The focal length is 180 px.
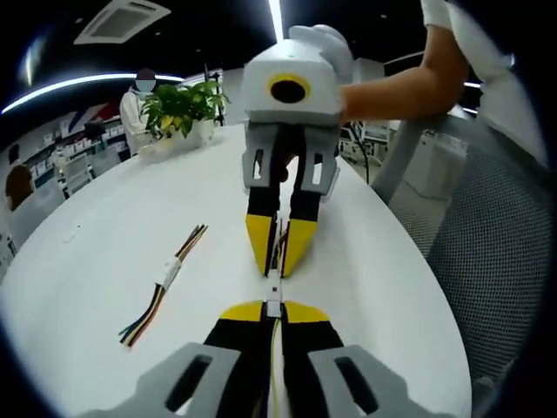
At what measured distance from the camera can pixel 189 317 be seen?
0.113 m

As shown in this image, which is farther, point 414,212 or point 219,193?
point 414,212

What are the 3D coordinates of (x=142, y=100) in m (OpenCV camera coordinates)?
(-1.177, -1.009, 1.040)

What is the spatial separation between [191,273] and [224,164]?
339 millimetres

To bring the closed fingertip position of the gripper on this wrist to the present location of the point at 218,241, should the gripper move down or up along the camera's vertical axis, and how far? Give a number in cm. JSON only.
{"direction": "up", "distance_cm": 2.3}

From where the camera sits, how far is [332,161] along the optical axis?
0.139m

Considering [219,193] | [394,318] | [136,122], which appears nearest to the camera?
[394,318]

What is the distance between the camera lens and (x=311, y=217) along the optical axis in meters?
0.136

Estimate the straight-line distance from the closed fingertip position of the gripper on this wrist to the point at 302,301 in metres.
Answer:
0.025

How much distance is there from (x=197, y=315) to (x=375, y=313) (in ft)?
0.436

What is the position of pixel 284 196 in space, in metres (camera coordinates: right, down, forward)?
(0.011, -0.029, 0.269)

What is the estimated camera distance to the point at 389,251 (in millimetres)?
161

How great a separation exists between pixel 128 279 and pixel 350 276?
0.218 meters

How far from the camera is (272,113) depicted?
5.03 inches

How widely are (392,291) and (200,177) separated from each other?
1.268 ft

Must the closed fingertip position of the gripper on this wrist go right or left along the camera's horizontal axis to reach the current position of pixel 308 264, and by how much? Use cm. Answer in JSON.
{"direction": "right", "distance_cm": 3.1}

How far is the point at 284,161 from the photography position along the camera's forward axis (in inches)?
6.52

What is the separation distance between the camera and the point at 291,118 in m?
0.134

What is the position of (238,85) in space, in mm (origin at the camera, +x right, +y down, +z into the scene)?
(-1064, -3661, 4157)

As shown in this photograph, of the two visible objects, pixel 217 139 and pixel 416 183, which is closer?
pixel 217 139

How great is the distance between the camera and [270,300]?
0.403ft

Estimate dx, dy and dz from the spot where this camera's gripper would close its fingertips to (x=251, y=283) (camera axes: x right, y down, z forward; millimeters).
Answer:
(-18, 5, 18)

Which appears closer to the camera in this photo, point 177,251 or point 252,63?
point 252,63

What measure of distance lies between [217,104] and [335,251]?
2.475ft

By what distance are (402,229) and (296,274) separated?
0.148 metres

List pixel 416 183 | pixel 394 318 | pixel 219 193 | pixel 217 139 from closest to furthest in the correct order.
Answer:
pixel 394 318, pixel 219 193, pixel 217 139, pixel 416 183

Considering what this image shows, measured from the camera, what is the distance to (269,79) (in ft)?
0.305
